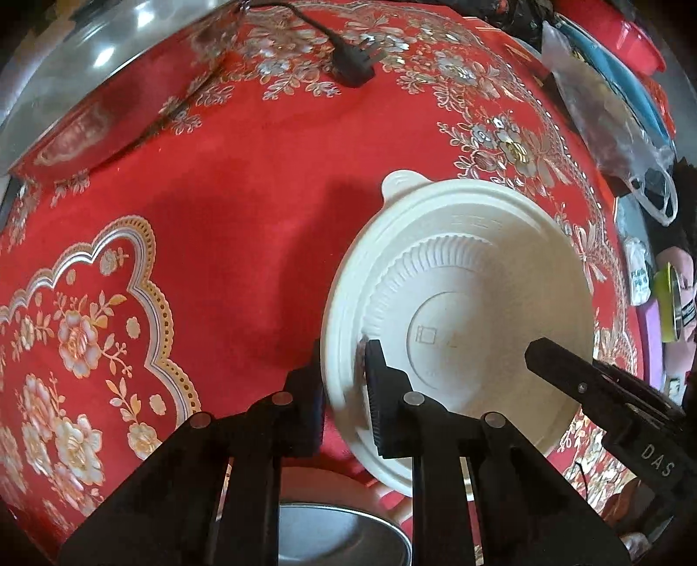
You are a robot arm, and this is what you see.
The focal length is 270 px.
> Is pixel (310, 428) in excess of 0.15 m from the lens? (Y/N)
N
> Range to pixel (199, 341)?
0.122 m
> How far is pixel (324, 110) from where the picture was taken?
0.156 m
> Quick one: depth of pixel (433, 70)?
0.184 m
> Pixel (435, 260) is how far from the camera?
0.132 m
